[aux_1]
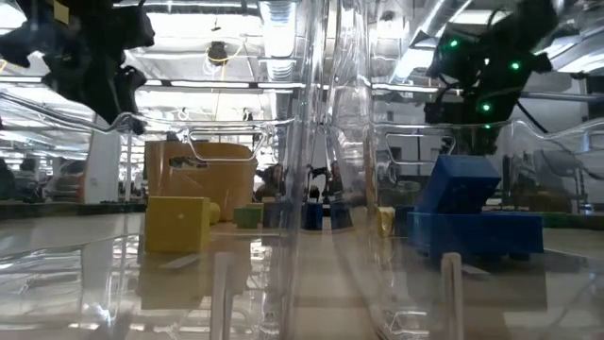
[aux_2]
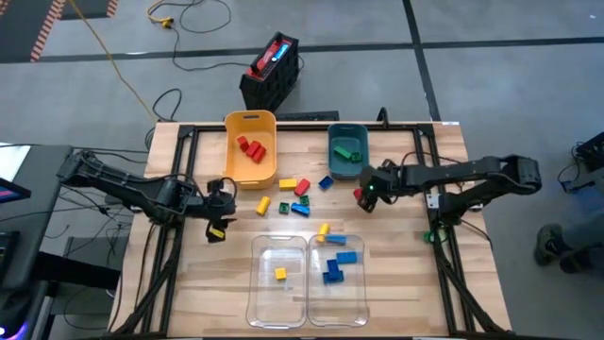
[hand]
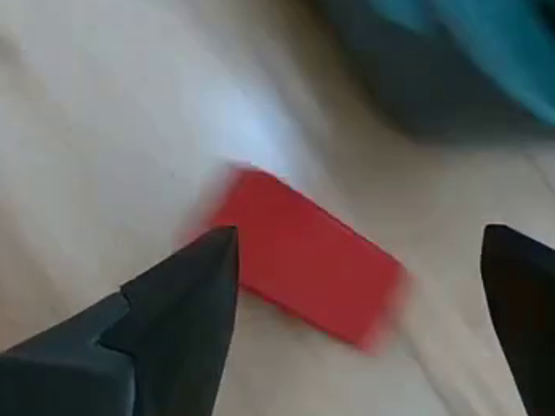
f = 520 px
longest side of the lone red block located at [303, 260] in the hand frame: 6.3 cm
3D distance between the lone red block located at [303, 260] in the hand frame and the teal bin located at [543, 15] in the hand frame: 11.6 cm
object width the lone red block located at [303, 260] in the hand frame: 2.9 cm
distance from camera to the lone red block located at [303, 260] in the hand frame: 14.2 cm
